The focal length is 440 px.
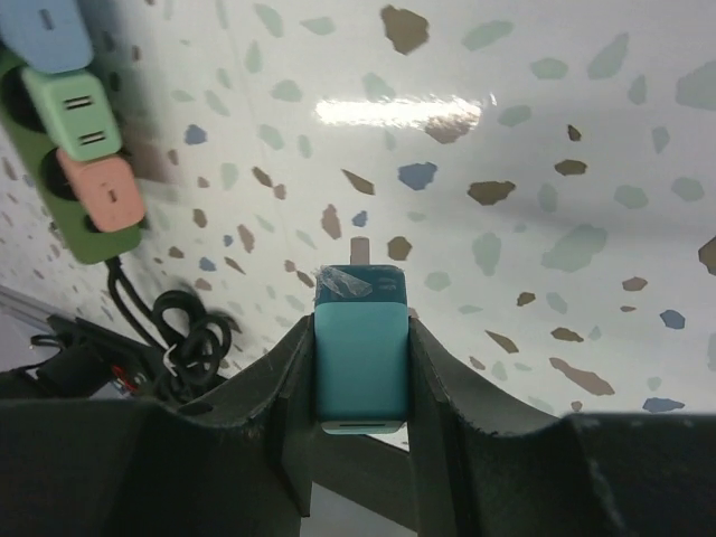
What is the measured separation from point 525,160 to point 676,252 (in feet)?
0.205

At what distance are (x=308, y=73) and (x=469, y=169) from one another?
8.0 centimetres

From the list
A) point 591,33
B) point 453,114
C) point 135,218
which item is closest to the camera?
point 591,33

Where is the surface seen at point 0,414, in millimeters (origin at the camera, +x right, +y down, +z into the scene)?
(-29, 11, 34)

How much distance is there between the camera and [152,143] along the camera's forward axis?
0.268m

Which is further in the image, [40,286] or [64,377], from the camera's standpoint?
[40,286]

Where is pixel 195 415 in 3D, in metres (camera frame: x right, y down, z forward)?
(-0.027, 0.022, 0.069)

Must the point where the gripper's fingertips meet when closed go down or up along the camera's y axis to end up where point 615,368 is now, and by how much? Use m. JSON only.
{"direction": "down", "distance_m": 0.024}

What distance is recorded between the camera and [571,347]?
0.661 ft

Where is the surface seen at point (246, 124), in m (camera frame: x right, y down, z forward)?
(-0.061, -0.076, 0.222)

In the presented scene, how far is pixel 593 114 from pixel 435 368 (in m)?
0.106

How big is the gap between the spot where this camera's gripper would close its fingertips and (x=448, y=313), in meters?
0.089

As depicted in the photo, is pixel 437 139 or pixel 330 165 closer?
pixel 437 139

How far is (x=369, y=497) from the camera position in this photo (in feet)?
1.296

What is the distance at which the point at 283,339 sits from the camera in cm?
12.1

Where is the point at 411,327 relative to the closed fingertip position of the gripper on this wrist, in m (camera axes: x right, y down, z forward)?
(0.015, -0.002, -0.016)

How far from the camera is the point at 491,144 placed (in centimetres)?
16.7

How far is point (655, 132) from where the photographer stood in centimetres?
13.8

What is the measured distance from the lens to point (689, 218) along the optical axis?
5.80 inches

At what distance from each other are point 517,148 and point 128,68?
21.5cm

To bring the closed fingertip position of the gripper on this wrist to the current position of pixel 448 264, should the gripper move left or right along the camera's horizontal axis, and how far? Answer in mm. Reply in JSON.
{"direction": "right", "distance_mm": 40}

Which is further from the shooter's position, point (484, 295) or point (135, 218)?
point (135, 218)

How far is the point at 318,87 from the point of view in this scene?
0.189m

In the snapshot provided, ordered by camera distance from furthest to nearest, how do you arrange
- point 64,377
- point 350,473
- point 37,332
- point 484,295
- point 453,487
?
point 37,332 → point 64,377 → point 350,473 → point 484,295 → point 453,487

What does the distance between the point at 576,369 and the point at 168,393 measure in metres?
0.373

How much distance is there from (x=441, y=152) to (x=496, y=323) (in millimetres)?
89

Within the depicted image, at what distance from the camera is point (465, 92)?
0.160 metres
